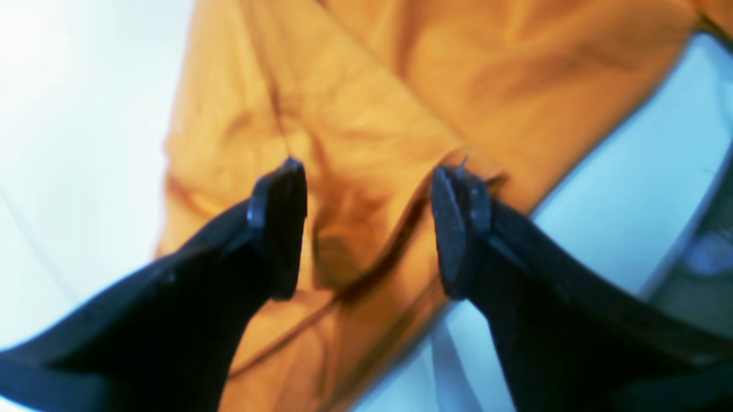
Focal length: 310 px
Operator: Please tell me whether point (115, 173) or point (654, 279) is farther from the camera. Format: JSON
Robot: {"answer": "point (115, 173)"}
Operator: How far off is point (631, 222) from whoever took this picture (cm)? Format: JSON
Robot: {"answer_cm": 16.1}
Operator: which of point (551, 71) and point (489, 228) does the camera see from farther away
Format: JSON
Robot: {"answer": "point (551, 71)"}
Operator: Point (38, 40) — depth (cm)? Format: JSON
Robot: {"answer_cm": 20.2}
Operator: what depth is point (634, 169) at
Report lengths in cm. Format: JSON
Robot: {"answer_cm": 16.6}
